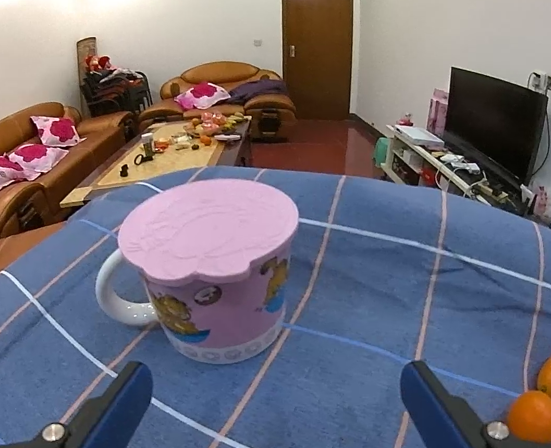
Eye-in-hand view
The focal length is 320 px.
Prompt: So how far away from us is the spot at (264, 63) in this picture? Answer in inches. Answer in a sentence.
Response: The spot at (264, 63) has a depth from the camera of 145.0 inches.

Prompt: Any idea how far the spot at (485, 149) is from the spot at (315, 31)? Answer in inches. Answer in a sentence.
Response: The estimated distance from the spot at (315, 31) to the spot at (485, 149) is 117.9 inches.

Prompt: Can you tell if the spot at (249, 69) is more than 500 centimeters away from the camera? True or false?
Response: false

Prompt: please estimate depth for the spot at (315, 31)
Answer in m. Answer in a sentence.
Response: The depth of the spot at (315, 31) is 3.517 meters.

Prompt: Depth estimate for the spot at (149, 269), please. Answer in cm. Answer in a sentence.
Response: Measured from the camera, the spot at (149, 269) is 13.6 centimeters away.

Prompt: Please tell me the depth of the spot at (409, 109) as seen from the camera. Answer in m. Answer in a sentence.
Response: The camera is separated from the spot at (409, 109) by 2.561 meters.

